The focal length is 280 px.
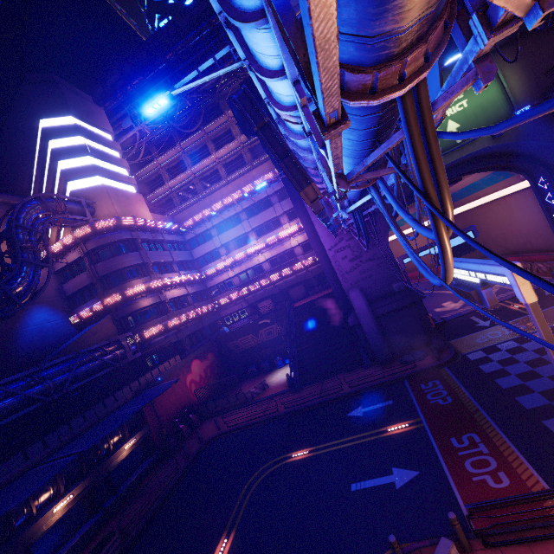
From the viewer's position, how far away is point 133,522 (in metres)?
15.6

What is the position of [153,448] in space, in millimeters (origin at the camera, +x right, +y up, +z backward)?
(-10173, -14170, -22844)

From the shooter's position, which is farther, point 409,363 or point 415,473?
point 409,363

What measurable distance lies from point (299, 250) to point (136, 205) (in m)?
21.6

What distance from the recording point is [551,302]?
19734mm

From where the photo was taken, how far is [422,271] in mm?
6707

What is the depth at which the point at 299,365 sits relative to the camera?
26.1m

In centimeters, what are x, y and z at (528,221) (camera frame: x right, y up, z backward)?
(2434, 540, -2681)

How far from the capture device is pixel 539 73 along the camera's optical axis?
18.8 metres

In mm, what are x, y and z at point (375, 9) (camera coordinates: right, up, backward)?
(812, 2207, -2289)

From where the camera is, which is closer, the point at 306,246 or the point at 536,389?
the point at 536,389

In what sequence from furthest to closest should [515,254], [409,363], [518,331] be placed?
[515,254] → [409,363] → [518,331]

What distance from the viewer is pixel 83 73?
63.2 m

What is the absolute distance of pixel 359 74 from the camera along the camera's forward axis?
3.07 m

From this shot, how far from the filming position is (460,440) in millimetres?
11922

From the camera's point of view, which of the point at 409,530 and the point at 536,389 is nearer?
the point at 409,530

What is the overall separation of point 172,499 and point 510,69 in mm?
36028

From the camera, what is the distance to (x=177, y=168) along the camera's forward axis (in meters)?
48.8

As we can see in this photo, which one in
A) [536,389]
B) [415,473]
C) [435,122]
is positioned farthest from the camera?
[536,389]

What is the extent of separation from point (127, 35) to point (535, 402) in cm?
9351

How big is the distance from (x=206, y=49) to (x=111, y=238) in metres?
30.2

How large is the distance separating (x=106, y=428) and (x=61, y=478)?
160 inches

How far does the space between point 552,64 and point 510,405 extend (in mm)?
22413
